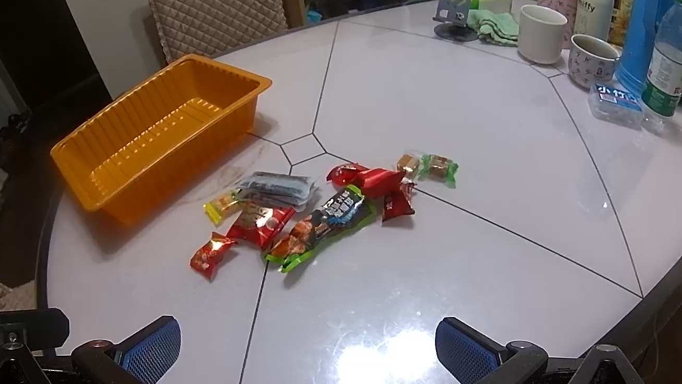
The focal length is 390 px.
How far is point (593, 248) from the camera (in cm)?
32.6
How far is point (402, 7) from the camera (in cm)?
75.3
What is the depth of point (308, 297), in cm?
35.1
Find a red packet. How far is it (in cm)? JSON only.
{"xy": [208, 257], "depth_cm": 37.5}
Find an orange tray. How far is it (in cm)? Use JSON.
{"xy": [173, 124], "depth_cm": 56.7}
